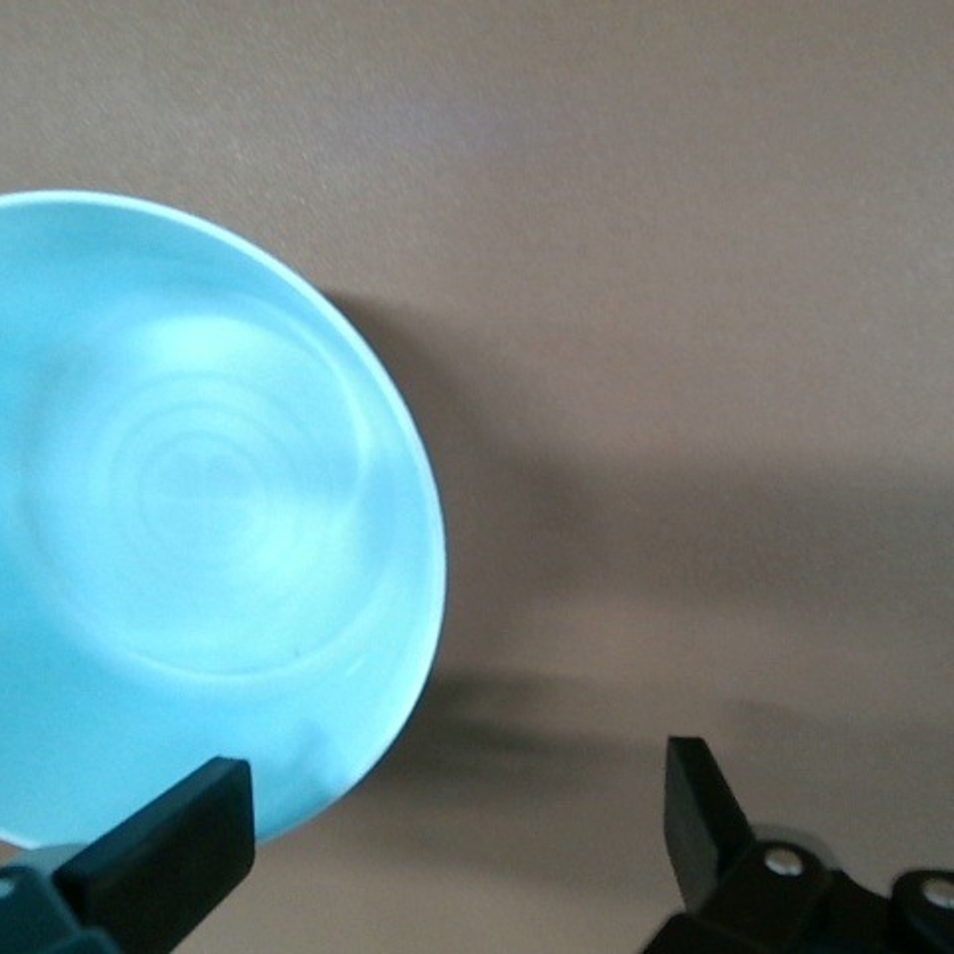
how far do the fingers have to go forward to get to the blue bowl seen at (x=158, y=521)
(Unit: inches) 0.6
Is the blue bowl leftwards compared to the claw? Yep
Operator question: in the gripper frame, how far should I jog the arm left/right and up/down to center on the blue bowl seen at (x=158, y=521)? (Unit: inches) left by 2.7, up by 1.9
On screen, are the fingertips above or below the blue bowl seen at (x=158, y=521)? Below
